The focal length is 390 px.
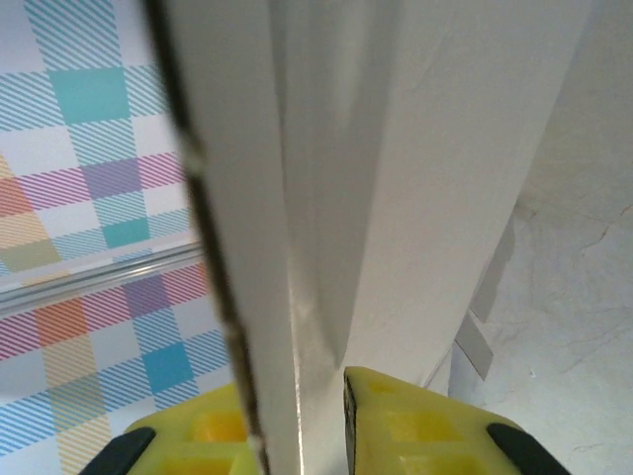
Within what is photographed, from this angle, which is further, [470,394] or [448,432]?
[470,394]

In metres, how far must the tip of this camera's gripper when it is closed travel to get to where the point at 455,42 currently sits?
0.243

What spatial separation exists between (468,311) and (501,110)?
22.7cm

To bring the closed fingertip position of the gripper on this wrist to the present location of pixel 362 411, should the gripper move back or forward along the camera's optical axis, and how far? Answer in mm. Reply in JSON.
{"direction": "back", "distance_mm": 24}

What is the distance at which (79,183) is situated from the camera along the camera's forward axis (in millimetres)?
648

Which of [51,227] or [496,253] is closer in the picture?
[496,253]

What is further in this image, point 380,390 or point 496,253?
point 496,253

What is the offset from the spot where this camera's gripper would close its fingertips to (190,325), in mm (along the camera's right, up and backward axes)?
(-279, -162, -794)

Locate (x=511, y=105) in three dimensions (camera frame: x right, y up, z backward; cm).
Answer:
(14.8, 9.9, -28.6)

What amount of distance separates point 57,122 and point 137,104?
110 mm

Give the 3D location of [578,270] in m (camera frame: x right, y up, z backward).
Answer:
(0.215, -0.026, -0.311)

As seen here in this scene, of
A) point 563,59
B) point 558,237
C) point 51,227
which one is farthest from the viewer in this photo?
point 51,227

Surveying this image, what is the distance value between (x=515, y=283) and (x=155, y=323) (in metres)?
0.755

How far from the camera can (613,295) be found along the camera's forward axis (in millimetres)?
293

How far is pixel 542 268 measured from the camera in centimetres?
33.8

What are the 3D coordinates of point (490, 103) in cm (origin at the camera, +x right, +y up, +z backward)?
(12.8, 9.8, -27.8)

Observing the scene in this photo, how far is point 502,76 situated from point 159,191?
64.5 cm

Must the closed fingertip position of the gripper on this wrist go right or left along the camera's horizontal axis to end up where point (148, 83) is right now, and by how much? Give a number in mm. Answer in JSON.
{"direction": "left", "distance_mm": 234}

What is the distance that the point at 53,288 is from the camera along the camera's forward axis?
833 millimetres

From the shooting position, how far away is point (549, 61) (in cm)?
27.6

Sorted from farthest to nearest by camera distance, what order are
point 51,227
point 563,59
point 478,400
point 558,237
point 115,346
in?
1. point 115,346
2. point 51,227
3. point 478,400
4. point 558,237
5. point 563,59

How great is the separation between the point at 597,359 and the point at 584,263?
8.2 centimetres

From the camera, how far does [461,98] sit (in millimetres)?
266

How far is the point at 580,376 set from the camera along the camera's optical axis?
1.091 feet

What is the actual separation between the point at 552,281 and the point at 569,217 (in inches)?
2.37

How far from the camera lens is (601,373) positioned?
0.316m

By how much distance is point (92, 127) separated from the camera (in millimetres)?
570
